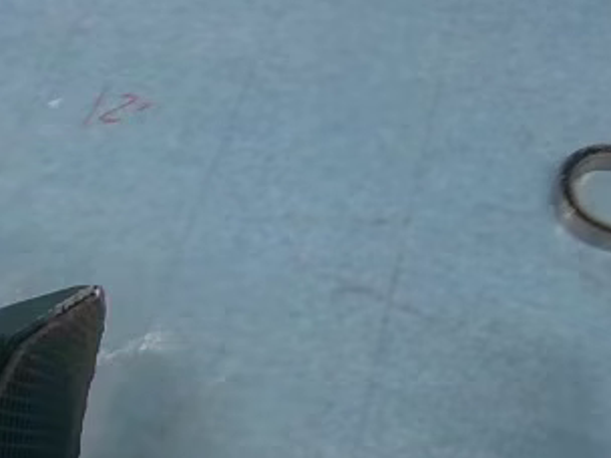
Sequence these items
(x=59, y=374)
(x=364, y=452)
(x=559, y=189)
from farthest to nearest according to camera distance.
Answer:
1. (x=559, y=189)
2. (x=364, y=452)
3. (x=59, y=374)

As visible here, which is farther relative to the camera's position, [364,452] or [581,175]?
[581,175]

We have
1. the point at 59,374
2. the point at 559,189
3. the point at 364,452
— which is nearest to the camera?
the point at 59,374

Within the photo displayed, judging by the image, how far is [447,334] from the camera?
15.7 centimetres

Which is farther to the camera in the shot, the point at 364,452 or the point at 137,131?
the point at 137,131

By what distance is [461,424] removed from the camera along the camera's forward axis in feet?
0.480

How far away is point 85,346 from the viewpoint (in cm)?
9.8

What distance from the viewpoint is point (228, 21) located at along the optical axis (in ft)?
0.682

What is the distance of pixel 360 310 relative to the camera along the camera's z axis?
16.0cm

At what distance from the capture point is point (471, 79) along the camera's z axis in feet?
0.646

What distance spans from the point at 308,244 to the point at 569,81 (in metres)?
0.081

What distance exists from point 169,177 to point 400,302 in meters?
0.059

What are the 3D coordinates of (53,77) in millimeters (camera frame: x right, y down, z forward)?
(-63, -38, 196)

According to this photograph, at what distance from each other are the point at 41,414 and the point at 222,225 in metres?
0.092

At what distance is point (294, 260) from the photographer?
166 millimetres

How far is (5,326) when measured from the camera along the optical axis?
81 mm

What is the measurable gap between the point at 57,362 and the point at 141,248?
0.266 ft

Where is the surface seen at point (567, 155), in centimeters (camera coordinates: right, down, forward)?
(6.0, -1.7, 18.3)

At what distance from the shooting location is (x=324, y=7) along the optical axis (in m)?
0.211

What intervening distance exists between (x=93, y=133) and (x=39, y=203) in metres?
0.023

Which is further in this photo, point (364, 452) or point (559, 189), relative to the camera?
point (559, 189)

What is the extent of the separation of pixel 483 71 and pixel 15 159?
4.53 inches

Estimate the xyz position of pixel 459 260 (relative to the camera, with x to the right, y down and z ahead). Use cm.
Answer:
(3.2, 0.6, 16.7)
